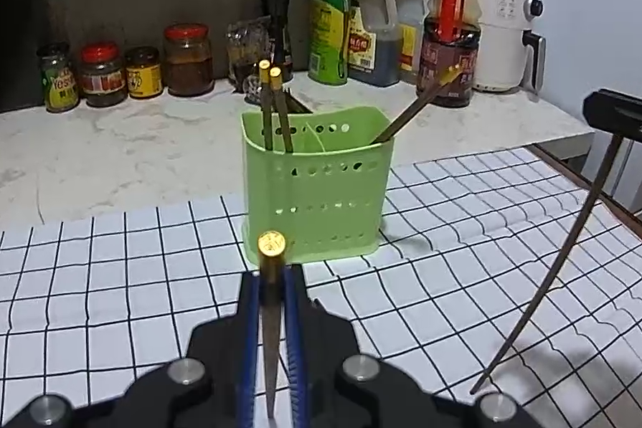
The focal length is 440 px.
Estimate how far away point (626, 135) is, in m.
0.16
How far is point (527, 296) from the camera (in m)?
0.39
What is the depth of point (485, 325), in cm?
36.0
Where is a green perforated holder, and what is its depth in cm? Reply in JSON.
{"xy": [322, 195], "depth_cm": 40.6}
